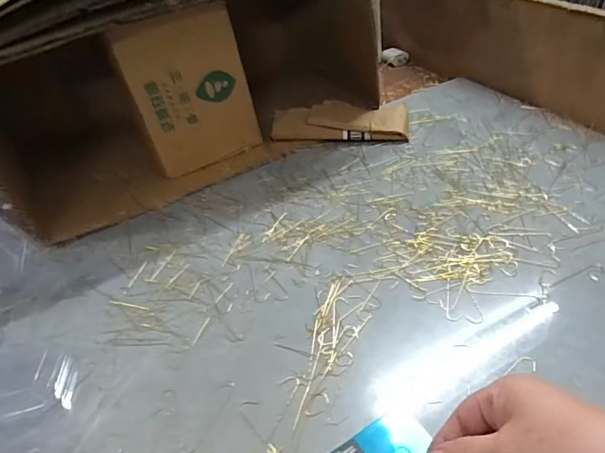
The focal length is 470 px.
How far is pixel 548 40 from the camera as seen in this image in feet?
2.08

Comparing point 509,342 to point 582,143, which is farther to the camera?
point 582,143

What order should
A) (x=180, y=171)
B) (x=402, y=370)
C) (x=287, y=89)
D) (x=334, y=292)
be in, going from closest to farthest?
(x=402, y=370) < (x=334, y=292) < (x=180, y=171) < (x=287, y=89)

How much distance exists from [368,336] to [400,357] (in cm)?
3.6

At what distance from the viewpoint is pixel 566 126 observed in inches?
25.56

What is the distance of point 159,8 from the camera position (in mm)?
498

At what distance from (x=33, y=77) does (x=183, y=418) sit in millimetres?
564

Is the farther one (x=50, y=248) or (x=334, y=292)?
(x=50, y=248)

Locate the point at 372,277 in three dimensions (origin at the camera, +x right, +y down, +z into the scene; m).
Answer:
(0.071, 0.052, 0.467)

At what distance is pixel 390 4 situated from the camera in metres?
0.94

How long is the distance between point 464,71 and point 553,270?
519 millimetres

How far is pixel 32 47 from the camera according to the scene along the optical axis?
1.539 feet

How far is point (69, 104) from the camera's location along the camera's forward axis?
740 mm

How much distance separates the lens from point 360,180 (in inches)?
23.90

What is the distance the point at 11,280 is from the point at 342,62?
0.52 metres

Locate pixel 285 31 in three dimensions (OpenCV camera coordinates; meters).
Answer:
(-0.025, -0.294, 0.708)

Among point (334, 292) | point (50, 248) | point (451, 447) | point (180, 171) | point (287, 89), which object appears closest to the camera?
point (451, 447)

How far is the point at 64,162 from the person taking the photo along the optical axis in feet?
2.52

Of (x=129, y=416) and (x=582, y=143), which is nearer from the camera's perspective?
(x=129, y=416)

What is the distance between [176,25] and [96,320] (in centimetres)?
35.4

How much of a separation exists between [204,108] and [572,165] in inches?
19.13

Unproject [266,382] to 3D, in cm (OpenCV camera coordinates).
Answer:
(-2.9, 13.0, 39.2)

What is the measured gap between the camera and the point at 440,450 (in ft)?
0.90
